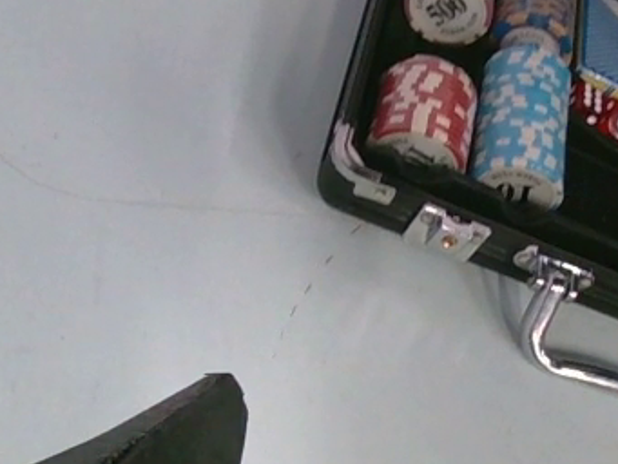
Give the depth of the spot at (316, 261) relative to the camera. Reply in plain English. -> The spot at (316, 261) sits about 30.2 centimetres away.
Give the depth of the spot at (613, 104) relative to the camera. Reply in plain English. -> The spot at (613, 104) sits about 35.7 centimetres away.
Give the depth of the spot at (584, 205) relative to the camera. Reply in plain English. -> The spot at (584, 205) sits about 34.5 centimetres away.
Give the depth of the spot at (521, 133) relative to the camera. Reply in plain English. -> The spot at (521, 133) sits about 30.3 centimetres away.
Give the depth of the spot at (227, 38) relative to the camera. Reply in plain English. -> The spot at (227, 38) sits about 34.2 centimetres away.
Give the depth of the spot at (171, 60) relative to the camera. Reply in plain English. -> The spot at (171, 60) sits about 32.8 centimetres away.
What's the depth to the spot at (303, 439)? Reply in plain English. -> 26.6 centimetres.
